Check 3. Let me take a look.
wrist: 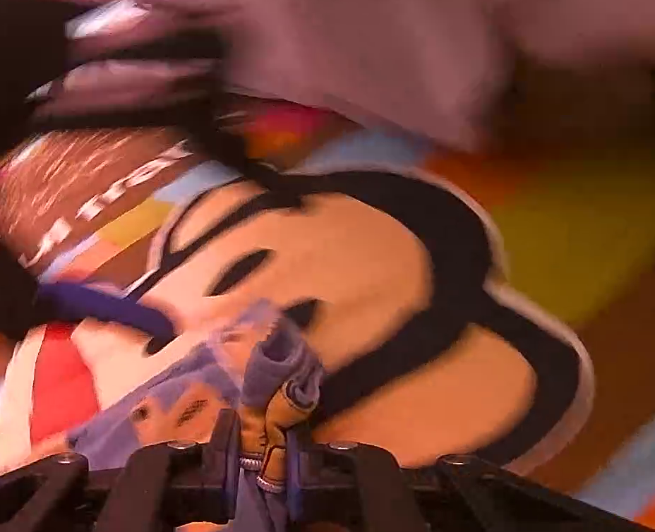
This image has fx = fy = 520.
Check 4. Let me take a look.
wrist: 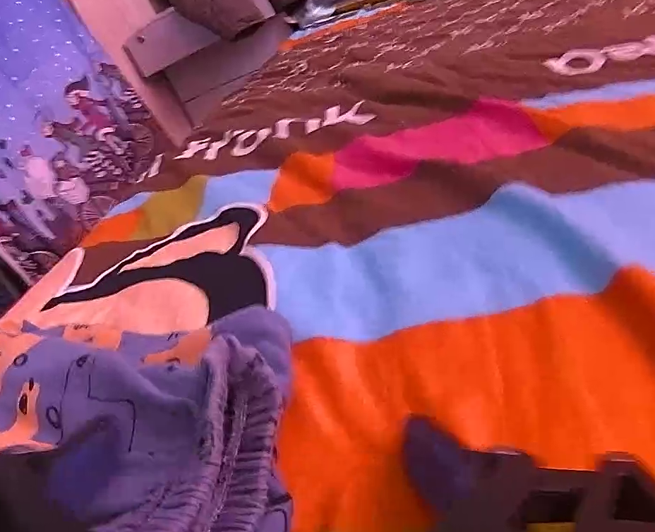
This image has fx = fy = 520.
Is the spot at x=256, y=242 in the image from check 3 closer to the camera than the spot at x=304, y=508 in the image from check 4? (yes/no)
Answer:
no
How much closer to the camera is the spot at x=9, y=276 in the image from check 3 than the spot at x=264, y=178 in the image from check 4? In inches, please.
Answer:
11.1 inches
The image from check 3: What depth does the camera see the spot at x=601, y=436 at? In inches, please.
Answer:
5.9 inches
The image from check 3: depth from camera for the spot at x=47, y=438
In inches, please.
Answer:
10.6 inches
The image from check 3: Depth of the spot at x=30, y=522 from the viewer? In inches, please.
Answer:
2.3 inches
